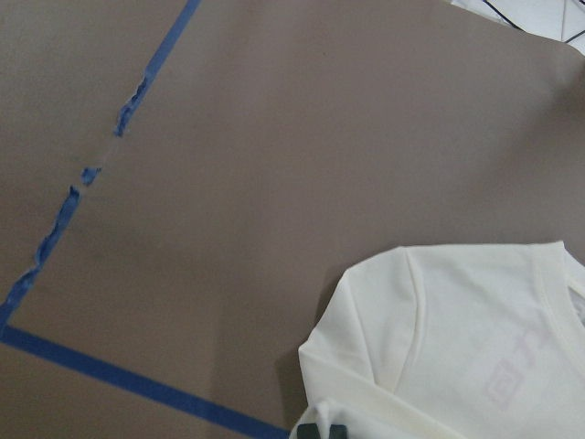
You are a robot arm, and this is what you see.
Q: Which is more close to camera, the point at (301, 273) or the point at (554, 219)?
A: The point at (301, 273)
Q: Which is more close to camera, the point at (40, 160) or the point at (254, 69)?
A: The point at (40, 160)
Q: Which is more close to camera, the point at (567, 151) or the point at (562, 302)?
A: The point at (562, 302)
